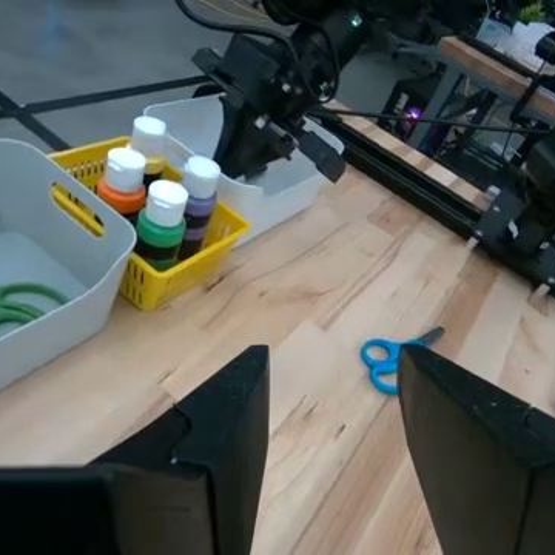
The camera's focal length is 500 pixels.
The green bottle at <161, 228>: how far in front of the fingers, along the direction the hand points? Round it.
0.25 meters

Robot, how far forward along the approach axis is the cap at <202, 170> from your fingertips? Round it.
0.29 meters

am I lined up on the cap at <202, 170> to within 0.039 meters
no

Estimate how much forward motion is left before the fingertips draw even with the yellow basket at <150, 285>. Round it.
0.24 meters

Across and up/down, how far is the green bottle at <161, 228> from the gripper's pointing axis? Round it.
0.11 meters left; 0.03 meters down

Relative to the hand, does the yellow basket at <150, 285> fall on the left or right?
left

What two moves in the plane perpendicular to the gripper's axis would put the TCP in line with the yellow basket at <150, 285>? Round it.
0.12 meters left; 0.07 meters down

